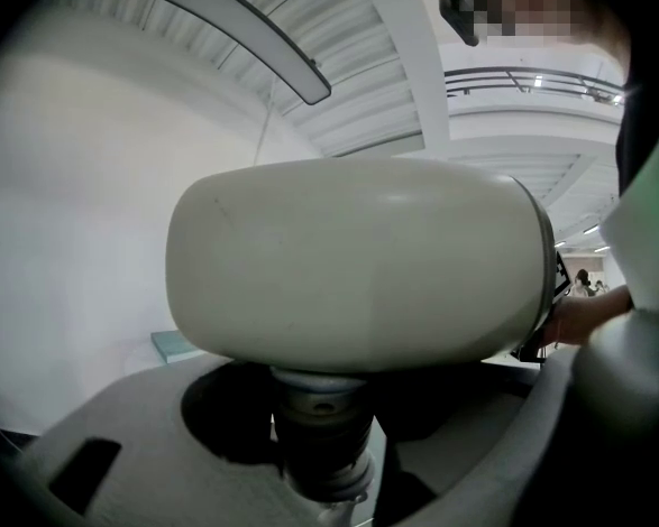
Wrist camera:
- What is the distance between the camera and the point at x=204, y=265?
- 0.06 m
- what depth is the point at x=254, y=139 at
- 1.07 m
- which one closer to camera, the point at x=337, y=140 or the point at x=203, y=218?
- the point at x=203, y=218
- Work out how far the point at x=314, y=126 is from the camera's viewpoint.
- 1.47 m
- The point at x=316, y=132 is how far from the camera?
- 1.57 m
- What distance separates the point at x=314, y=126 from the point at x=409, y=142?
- 1.02 m
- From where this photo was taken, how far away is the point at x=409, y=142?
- 1.50 m
